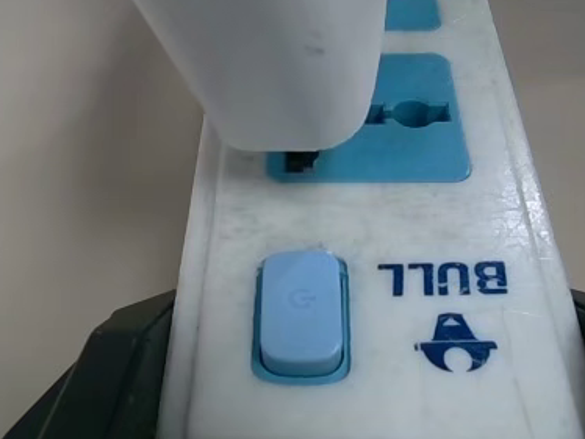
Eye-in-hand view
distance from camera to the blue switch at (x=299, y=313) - 8 centimeters.
